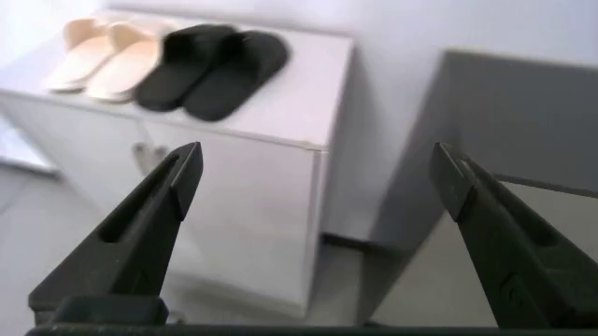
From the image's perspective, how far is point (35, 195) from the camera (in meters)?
1.070

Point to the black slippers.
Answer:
[210,57]

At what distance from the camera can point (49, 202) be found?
41.59 inches

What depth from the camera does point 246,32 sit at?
0.512 meters

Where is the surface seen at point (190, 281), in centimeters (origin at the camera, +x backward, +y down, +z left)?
(-89.0, 33.7, 31.5)

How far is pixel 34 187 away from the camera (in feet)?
3.554

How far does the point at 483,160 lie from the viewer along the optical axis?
1.182 ft

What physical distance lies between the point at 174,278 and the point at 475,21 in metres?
0.947

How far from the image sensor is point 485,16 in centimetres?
45.5

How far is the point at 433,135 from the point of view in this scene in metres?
0.487

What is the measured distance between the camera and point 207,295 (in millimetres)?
877

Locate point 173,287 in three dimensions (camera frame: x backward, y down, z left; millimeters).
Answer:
(-887, 353, 364)
